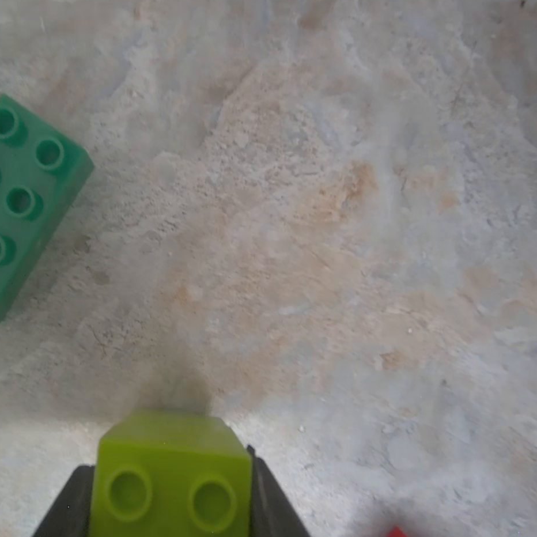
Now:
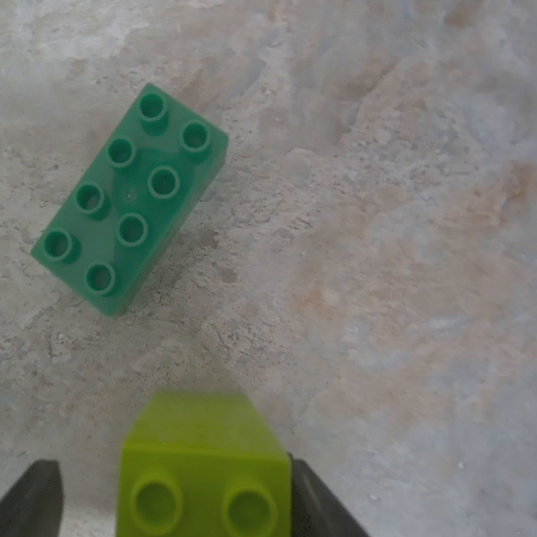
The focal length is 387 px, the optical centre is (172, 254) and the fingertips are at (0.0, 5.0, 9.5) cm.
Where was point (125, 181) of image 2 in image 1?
out of view
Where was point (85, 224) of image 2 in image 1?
out of view
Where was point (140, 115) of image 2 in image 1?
out of view
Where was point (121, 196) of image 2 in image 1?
out of view
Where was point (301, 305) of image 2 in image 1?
[169, 301]
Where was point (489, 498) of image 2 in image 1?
[323, 452]
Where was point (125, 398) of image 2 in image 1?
[9, 399]
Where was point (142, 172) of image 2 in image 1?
out of view
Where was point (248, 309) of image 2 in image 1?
[120, 308]
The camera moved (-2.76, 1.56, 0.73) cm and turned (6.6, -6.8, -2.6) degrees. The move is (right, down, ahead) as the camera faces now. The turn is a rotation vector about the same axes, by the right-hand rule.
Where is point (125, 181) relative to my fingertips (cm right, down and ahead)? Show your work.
In image 1: out of view, so can't triangulate
Estimated depth ≈ 11.1 cm
Right of the camera = (x - centre x) · depth / focal length = (125 - 172) · 11.1 / 387 = -1.3 cm
Down from the camera = (y - centre y) · depth / focal length = (181 - 254) · 11.1 / 387 = -2.1 cm
Offset = (right, down, depth) - fingertips = (-1.3, -2.1, 11.1) - (0.0, 5.0, 9.5) = (-1.3, -7.1, 1.6) cm
Between the fingers? no
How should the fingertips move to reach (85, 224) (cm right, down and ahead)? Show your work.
In image 1: out of view, so can't triangulate
Estimated depth ≈ 11.1 cm
Right of the camera = (x - centre x) · depth / focal length = (85 - 172) · 11.1 / 387 = -2.5 cm
Down from the camera = (y - centre y) · depth / focal length = (224 - 254) · 11.1 / 387 = -0.9 cm
Offset = (right, down, depth) - fingertips = (-2.5, -0.9, 11.1) - (0.0, 5.0, 9.5) = (-2.5, -5.9, 1.6) cm
Between the fingers? no
